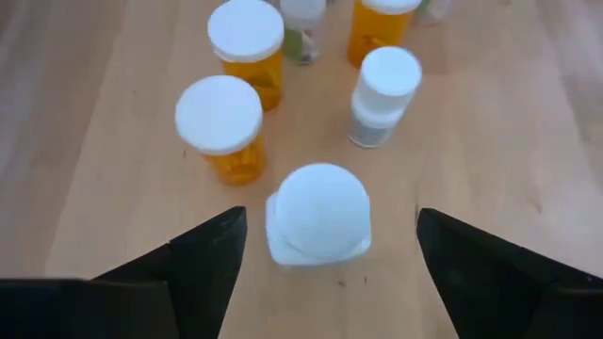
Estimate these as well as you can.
Which lateral side of the orange bottles, as seen in the photo, are the fingertips on? Answer: right
Which side of the image would the blue label move toward on its way to the orange bottles, the left or the right? Answer: left
In the image, should the orange bottles move up or down to reach the blue label? Answer: down
